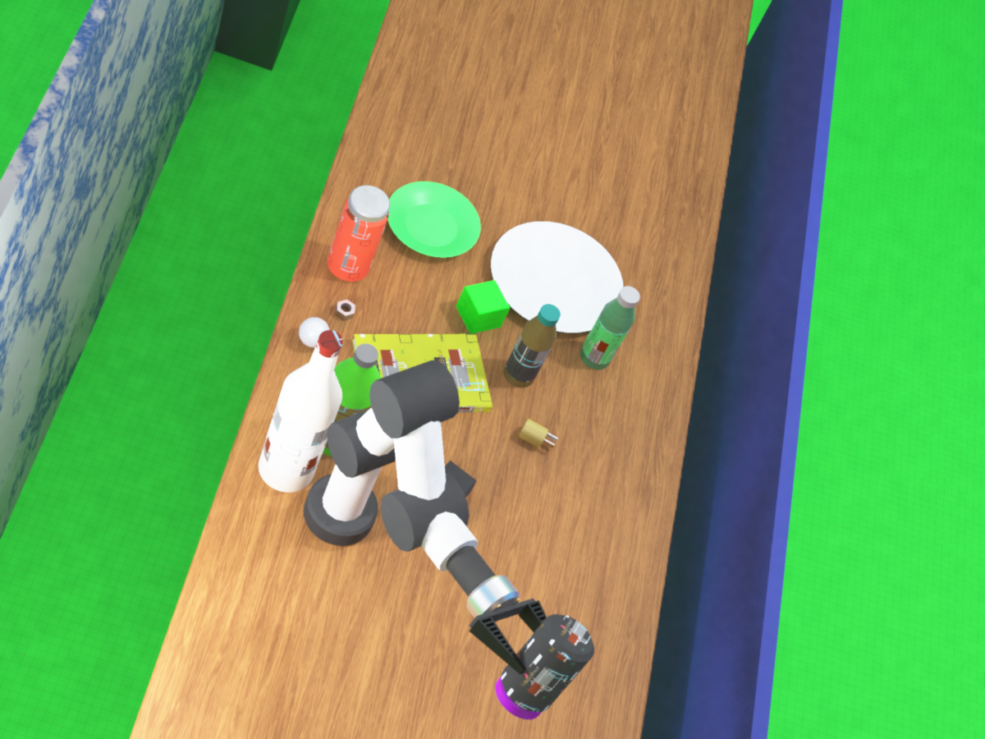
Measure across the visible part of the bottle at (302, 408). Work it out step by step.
True span: about 7.3 cm
Endpoints: (278, 401), (334, 419)
Span in the image = sqrt((334 - 278)^2 + (419 - 401)^2) = 59 px
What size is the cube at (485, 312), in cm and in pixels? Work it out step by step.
True span: about 7.2 cm
Endpoints: (471, 285), (493, 328)
Span in the image = sqrt((493 - 471)^2 + (328 - 285)^2) = 48 px
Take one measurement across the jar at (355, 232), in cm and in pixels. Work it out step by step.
True span: about 6.2 cm
Endpoints: (338, 226), (379, 240)
Span in the image = sqrt((379 - 338)^2 + (240 - 226)^2) = 43 px
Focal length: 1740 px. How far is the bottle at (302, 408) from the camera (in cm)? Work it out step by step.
Distance = focal length * true span / span in the image = 1740 * 7.3 / 59 = 215.3 cm
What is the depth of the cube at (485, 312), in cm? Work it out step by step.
Distance = focal length * true span / span in the image = 1740 * 7.2 / 48 = 261.0 cm
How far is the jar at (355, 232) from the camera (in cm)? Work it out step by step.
Distance = focal length * true span / span in the image = 1740 * 6.2 / 43 = 250.9 cm
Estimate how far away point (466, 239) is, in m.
2.644
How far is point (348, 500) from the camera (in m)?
2.238
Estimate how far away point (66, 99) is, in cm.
221.8
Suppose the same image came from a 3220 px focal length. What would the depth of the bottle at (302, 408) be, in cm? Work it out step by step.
Distance = focal length * true span / span in the image = 3220 * 7.3 / 59 = 398.4 cm
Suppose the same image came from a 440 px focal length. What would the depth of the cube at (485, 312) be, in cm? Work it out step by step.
Distance = focal length * true span / span in the image = 440 * 7.2 / 48 = 66.0 cm
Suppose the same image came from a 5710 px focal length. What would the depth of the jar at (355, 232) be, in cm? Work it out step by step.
Distance = focal length * true span / span in the image = 5710 * 6.2 / 43 = 823.3 cm
